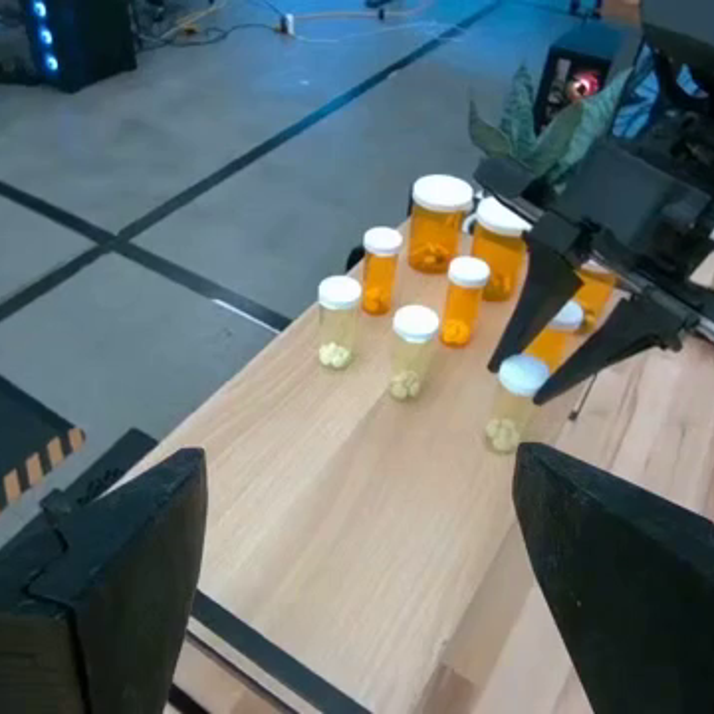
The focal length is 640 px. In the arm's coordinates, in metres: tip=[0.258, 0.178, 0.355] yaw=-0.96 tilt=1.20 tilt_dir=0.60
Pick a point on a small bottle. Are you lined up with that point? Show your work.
Small bottle: at (469, 270)
Going straight down, the gripper lands: below the picture
Error right in the picture ≈ 0.104 m
Error up in the picture ≈ 0.288 m
Picture right, in the arm's axes = (cos(yaw), sin(yaw)) = (cos(-0.96), sin(-0.96)) = (0.574, -0.819)
Picture up, in the arm's axes = (-sin(yaw), cos(yaw)) = (0.819, 0.574)
Move = error right · picture right + error up · picture up = 0.104 · (0.574, -0.819) + 0.288 · (0.819, 0.574) = (0.296, 0.080) m
Target = tip + move = (0.258, 0.178) + (0.296, 0.080) = (0.554, 0.258) m
Length of the move = √(0.296² + 0.080²) = 0.307 m
Lined up (within 0.02 m)? 0.307 ≥ 0.02, so no
